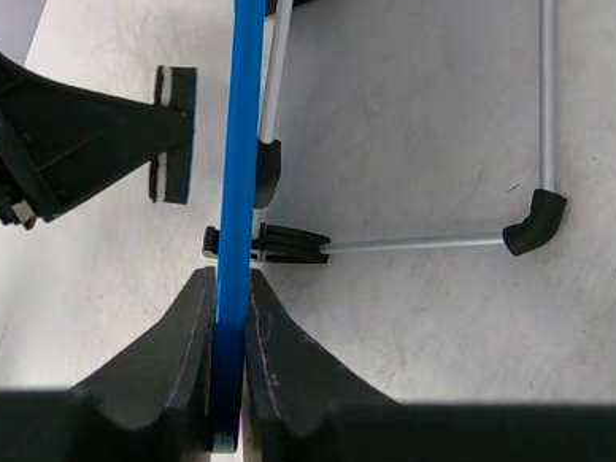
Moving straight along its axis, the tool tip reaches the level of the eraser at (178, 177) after 13.4 cm.
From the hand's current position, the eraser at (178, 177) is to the left.
